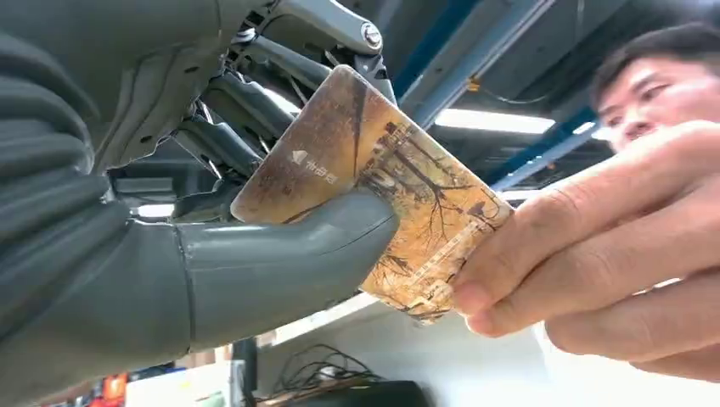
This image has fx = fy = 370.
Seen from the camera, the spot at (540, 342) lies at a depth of 0.428 metres.
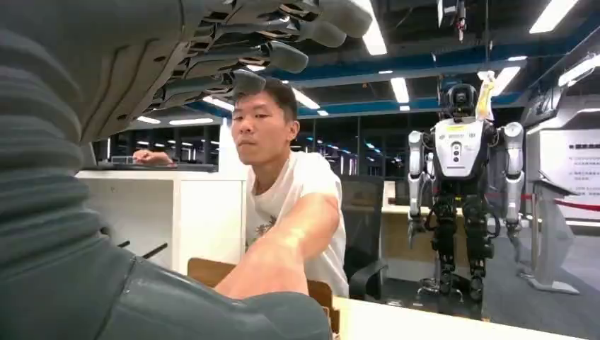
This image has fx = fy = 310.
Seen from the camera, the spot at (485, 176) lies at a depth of 1.908 metres.
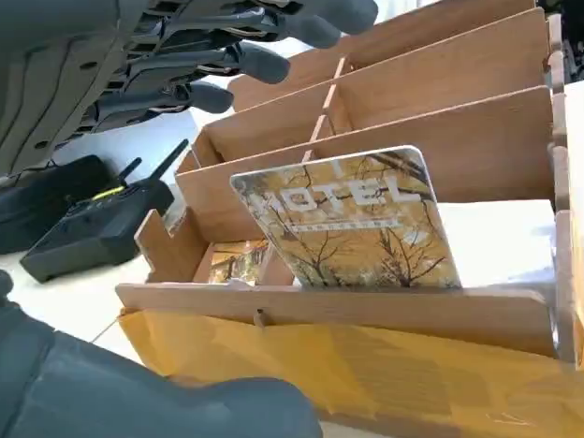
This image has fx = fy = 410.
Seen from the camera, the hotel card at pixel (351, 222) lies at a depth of 0.114 metres.
